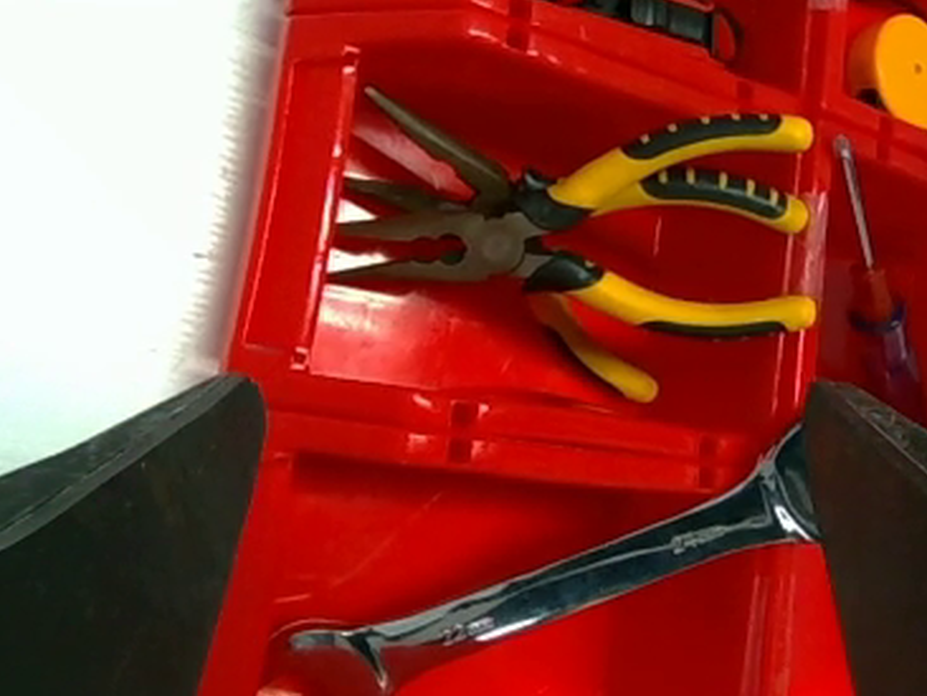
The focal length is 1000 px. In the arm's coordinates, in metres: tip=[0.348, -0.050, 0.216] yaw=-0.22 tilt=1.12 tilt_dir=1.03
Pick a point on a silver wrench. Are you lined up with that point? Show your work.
Silver wrench: at (355, 666)
Spot straight below the gripper: (208, 413)
Offset right in the image ≈ 0.043 m
Offset up in the image ≈ -0.079 m
Image right, in the arm's axes = (cos(yaw), sin(yaw)) = (cos(-0.22), sin(-0.22)) = (0.976, -0.218)
Image up, in the arm's axes = (-sin(yaw), cos(yaw)) = (0.218, 0.976)
Move = offset right × image right + offset up × image up = 0.043 × (0.976, -0.218) + (-0.079) × (0.218, 0.976) = (0.025, -0.086) m
Target = tip + move = (0.348, -0.050) + (0.025, -0.086) = (0.373, -0.136) m
Distance to move = √(0.025² + (-0.086)²) = 0.090 m
Lined up (within 0.02 m)? 0.090 ≥ 0.02, so no
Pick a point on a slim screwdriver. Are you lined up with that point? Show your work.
Slim screwdriver: at (877, 312)
Spot straight below the gripper: (208, 413)
Offset right in the image ≈ 0.243 m
Offset up in the image ≈ 0.041 m
Image right, in the arm's axes = (cos(yaw), sin(yaw)) = (cos(-0.22), sin(-0.22)) = (0.976, -0.218)
Image up, in the arm's axes = (-sin(yaw), cos(yaw)) = (0.218, 0.976)
Move = offset right × image right + offset up × image up = 0.243 × (0.976, -0.218) + 0.041 × (0.218, 0.976) = (0.246, -0.013) m
Target = tip + move = (0.348, -0.050) + (0.246, -0.013) = (0.594, -0.063) m
Distance to move = √(0.246² + (-0.013)²) = 0.246 m
Lined up (within 0.02 m)? 0.246 ≥ 0.02, so no
